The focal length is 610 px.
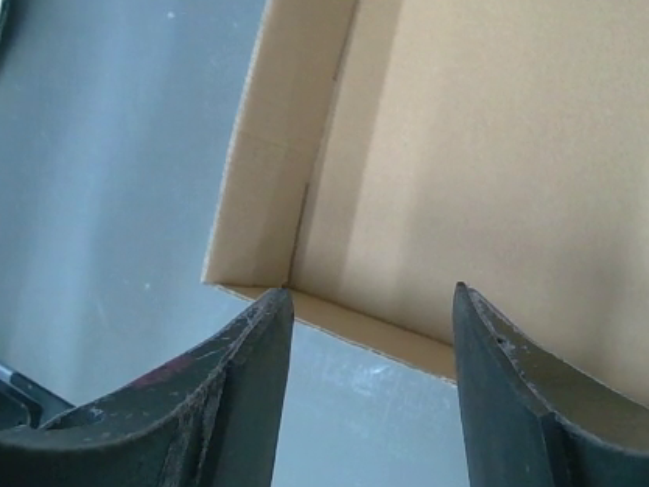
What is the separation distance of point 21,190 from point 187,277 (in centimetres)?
20.4

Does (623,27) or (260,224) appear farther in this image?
(260,224)

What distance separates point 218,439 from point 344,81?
0.280 meters

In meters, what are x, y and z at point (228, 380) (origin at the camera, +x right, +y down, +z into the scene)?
(-0.014, 0.020, 0.091)

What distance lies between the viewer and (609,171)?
0.831ft

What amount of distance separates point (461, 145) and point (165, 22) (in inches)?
9.52

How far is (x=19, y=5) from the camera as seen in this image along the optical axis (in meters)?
0.530

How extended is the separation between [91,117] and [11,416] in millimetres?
234

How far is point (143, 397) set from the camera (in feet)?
0.281

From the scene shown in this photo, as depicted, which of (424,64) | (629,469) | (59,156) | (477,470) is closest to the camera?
(629,469)

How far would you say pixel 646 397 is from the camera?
24.2 centimetres

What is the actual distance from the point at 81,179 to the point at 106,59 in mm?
90

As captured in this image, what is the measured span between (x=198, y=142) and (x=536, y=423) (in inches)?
14.03

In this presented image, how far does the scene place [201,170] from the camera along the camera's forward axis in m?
0.398

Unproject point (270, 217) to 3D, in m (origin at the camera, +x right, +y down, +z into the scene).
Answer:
(-0.028, -0.014, 0.327)

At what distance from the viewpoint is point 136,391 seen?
8.9 cm

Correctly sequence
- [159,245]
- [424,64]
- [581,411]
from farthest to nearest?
[159,245] → [424,64] → [581,411]

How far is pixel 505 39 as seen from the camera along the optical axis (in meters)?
0.283

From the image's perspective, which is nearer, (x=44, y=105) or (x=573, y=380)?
(x=573, y=380)

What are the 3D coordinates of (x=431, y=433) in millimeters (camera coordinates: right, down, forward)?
(53, 93, 299)

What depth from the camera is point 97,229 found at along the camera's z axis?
456 millimetres

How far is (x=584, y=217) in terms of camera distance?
259 mm

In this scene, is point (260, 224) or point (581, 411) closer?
point (581, 411)
